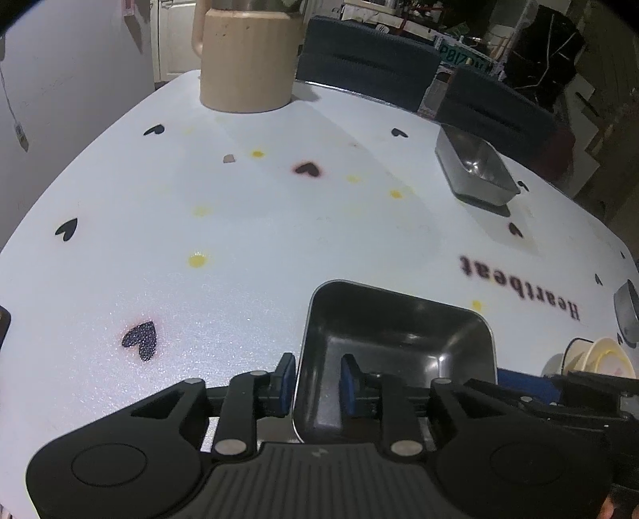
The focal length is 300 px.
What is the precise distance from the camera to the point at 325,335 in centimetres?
20.9

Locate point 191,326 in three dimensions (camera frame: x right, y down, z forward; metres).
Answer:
(-0.092, 0.025, 0.200)

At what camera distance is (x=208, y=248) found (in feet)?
0.775

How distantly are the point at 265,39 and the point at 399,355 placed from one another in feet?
1.267

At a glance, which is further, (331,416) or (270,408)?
(331,416)

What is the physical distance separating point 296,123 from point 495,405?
0.402 m

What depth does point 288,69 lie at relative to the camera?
1.098 feet

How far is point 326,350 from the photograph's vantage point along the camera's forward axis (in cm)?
20.5

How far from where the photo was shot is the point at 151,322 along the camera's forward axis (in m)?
0.195

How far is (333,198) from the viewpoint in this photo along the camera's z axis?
294 millimetres

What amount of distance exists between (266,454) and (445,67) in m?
2.077

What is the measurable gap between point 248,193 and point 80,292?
0.184 m

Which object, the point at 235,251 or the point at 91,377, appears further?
the point at 235,251

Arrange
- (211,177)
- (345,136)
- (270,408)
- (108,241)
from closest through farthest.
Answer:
(270,408) → (108,241) → (211,177) → (345,136)

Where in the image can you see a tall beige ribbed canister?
(248, 60)

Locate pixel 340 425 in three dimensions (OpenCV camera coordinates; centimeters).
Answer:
(1.4, 8.6, 18.0)

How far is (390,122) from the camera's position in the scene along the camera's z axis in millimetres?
422

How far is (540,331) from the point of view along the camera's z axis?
0.265 m
